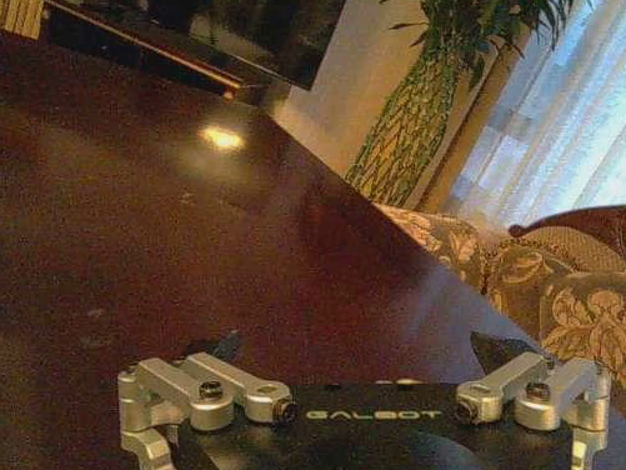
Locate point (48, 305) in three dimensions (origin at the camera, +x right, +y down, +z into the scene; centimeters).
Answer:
(-11.4, 3.1, 21.5)

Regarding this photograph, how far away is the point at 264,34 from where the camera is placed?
2248mm

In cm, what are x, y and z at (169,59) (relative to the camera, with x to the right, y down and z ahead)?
(-64.6, -79.3, 221.3)

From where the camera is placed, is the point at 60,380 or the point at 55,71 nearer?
the point at 60,380

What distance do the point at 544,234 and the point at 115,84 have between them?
1390 millimetres

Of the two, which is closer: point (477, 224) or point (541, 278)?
point (541, 278)

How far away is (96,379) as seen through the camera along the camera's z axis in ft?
0.618

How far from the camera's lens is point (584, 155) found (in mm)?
2114

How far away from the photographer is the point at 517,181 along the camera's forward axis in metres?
2.362

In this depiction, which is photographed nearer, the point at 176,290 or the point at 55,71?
the point at 176,290

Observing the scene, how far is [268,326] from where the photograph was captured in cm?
26.2

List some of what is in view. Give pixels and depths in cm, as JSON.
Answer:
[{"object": "plant", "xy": [470, 38], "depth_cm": 182.2}]

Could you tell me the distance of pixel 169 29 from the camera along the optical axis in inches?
90.03

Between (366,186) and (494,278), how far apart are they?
0.947 metres

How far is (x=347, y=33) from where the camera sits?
251.7 cm

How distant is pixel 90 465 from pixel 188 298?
0.109m

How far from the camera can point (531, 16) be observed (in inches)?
73.57

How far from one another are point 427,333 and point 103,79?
0.498m
